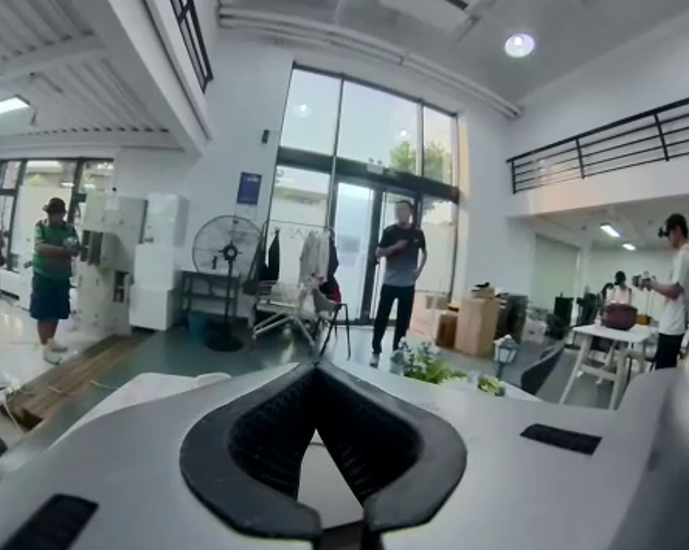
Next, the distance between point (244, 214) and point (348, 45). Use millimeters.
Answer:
3432
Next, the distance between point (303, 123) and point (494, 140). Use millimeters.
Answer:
4240
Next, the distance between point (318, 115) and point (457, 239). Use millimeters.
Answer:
3513
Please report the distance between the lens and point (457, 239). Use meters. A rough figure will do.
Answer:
4.53
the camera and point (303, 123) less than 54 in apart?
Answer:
no
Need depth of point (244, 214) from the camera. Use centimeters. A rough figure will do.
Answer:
299
